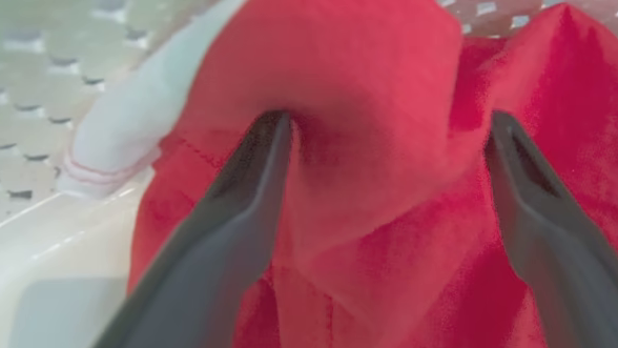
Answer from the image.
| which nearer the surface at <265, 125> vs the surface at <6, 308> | The surface at <265, 125>. |
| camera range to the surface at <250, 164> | 3.5 in. |
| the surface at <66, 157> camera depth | 5.3 in. |
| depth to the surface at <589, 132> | 4.2 in. |
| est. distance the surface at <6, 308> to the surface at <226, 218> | 5.1 in. |
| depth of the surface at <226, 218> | 3.1 in. |
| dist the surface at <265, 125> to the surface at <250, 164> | 0.4 in. |
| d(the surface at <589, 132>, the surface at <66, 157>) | 4.8 in. |
